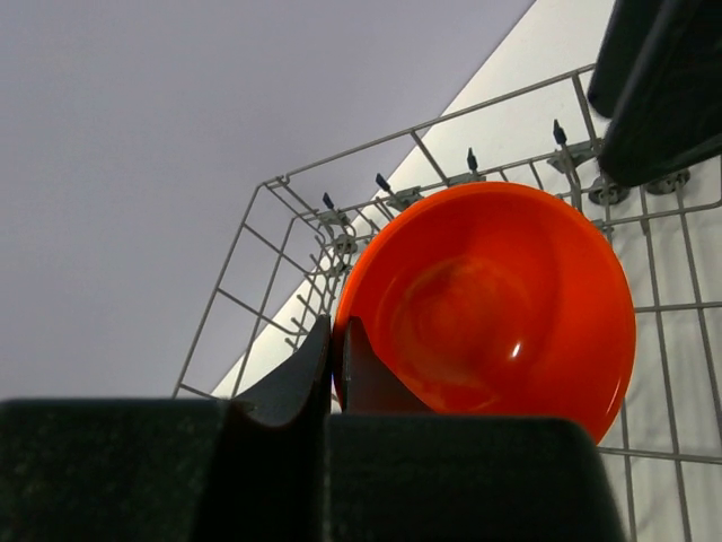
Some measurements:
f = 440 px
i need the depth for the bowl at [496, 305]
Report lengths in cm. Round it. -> 19 centimetres
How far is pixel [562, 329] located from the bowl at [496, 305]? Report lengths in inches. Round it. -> 1 inch
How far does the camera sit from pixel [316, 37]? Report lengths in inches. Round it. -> 21 inches
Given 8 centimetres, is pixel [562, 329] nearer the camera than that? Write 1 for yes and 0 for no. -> 0
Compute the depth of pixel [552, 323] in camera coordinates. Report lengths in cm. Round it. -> 18 centimetres
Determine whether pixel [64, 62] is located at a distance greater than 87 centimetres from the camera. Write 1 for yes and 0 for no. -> 0
